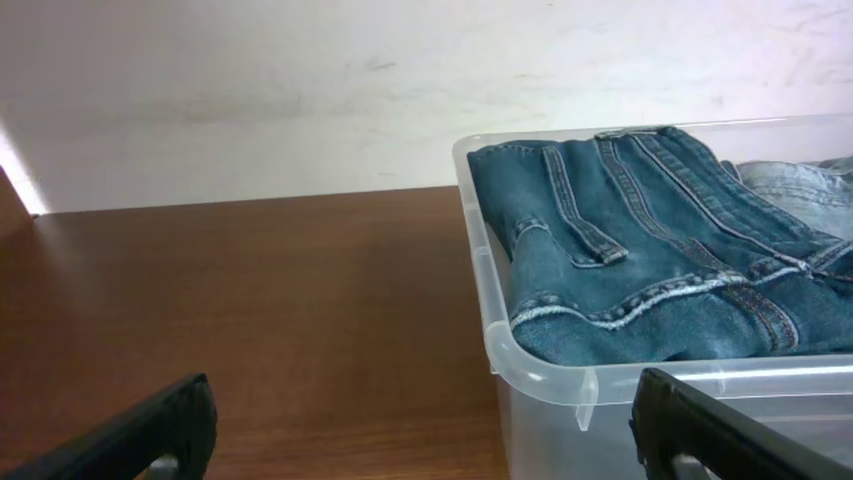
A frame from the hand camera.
Input: Tell me the sideways offset of the jeans at (671, 271) relative to the end effector. [centimeters]
Output: Maybe 11.9 cm right.
Input: Relative to the TCP, is the light denim at (807, 188) off to the right?
Output: yes
Input: Straight-line distance, gripper fingertips to the container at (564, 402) (centimeters)?
Output: Close to 7.2 cm.
